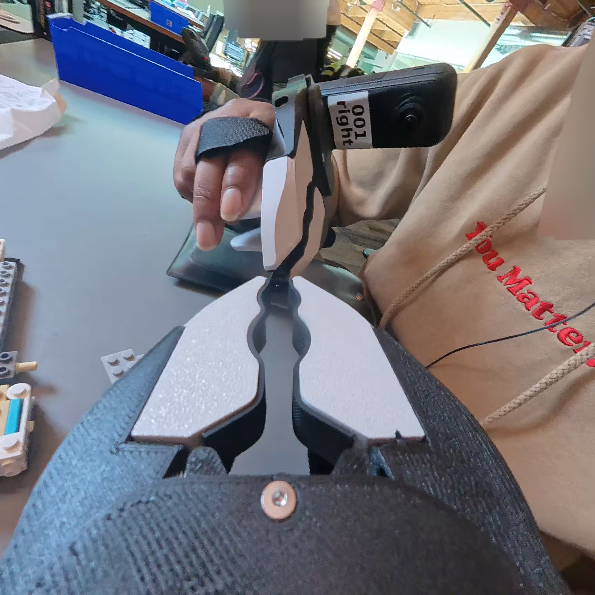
The spot at pixel (483, 248) lies at roughly 24.5 centimeters from the camera.
The range from the camera to the grey table @ (83, 197) is 27.8 centimeters.
In the real scene, the grey table @ (83, 197) and the blue bin @ (120, 65) are separated by 50.6 centimeters, point to point.
The estimated depth of the blue bin @ (120, 65) from the camera is 57.9 centimeters.
Measured point to point, the spot at pixel (574, 20) and the spot at pixel (74, 136) are 704.4 centimeters apart.
